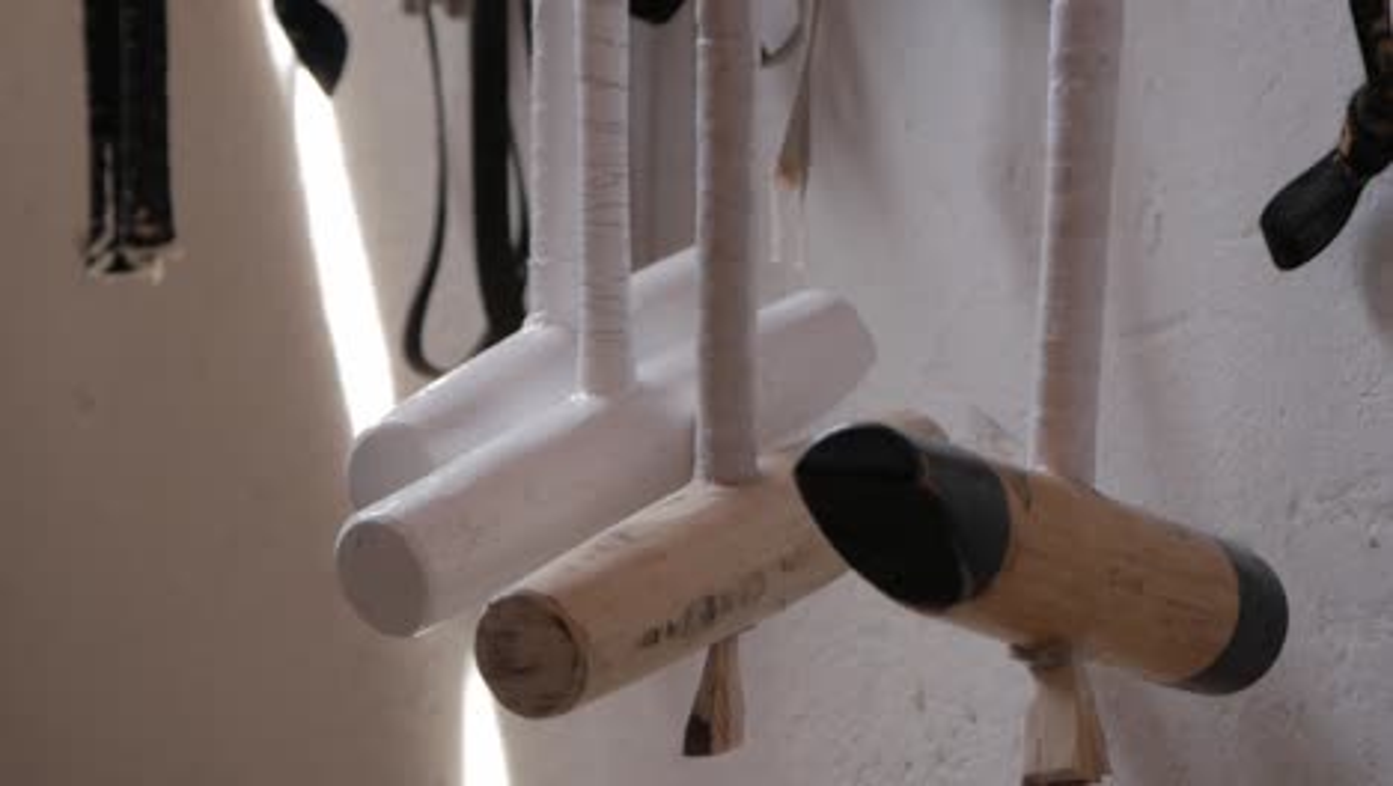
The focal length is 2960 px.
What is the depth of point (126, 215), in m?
1.424
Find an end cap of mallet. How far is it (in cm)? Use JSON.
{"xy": [906, 513], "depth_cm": 95.1}
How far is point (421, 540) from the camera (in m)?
1.116
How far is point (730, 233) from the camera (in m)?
1.104
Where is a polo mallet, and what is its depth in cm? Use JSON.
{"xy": [1046, 561], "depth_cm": 101.3}
